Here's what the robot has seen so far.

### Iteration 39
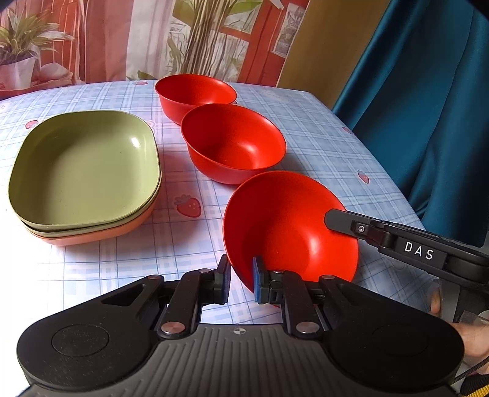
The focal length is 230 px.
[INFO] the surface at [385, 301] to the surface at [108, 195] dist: 216 millimetres
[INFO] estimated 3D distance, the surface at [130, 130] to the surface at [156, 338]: 228 millimetres
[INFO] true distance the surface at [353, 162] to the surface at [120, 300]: 413 millimetres

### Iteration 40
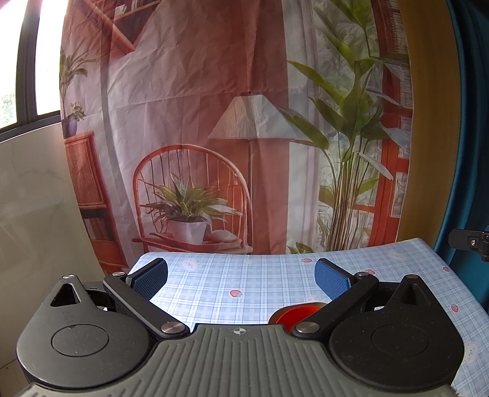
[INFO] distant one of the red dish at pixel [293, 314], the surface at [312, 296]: the surface at [312, 296]
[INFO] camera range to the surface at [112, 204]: 780 millimetres
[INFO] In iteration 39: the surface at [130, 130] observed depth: 222 millimetres
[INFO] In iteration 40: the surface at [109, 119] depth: 641 millimetres
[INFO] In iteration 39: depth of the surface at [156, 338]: 55 millimetres
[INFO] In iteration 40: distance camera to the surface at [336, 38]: 460 millimetres
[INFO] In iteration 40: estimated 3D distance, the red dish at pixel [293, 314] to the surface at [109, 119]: 771 millimetres
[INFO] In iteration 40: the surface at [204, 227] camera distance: 747 millimetres
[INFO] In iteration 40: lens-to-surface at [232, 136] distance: 615 millimetres
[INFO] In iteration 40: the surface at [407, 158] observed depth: 551 millimetres
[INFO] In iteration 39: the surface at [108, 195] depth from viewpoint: 186 millimetres
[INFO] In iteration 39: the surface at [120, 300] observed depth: 72 millimetres
